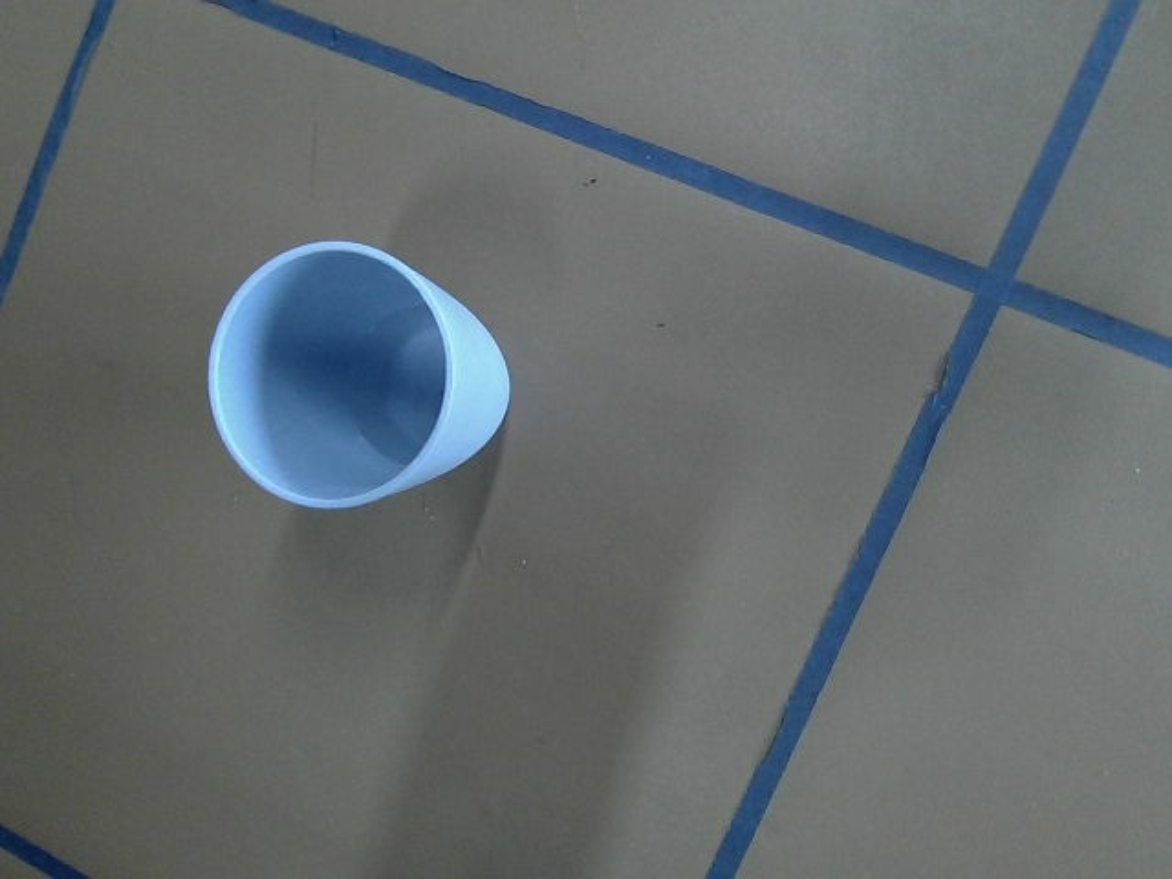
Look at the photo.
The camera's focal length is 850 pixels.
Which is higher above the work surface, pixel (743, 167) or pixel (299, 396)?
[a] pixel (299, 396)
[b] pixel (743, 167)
[a] pixel (299, 396)
